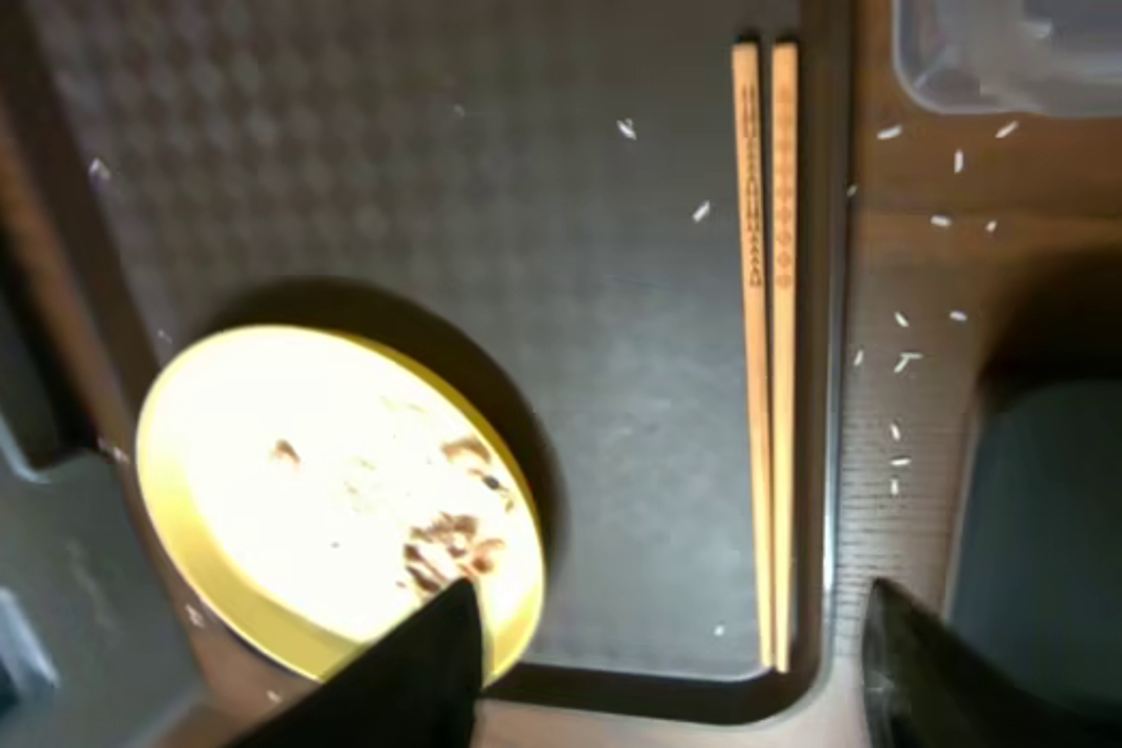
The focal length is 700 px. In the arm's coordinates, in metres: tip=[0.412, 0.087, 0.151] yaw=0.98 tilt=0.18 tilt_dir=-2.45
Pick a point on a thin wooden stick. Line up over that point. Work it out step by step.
Thin wooden stick: at (787, 52)
Where the gripper would land: (746, 318)
Offset right in the picture ~ 0.009 m
Offset up in the picture ~ 0.083 m
Picture right, in the arm's axes = (cos(yaw), sin(yaw)) = (cos(0.98), sin(0.98)) = (0.557, 0.830)
Picture up, in the arm's axes = (-sin(yaw), cos(yaw)) = (-0.830, 0.557)
Move = offset right * picture right + offset up * picture up = 0.009 * (0.557, 0.830) + 0.083 * (-0.830, 0.557) = (-0.064, 0.054) m
Target = tip + move = (0.412, 0.087) + (-0.064, 0.054) = (0.348, 0.141) m
Length of the move = sqrt((-0.064)**2 + 0.054**2) = 0.084 m
Lined up before moving (within 0.02 m)? 0.084 >= 0.02, so no
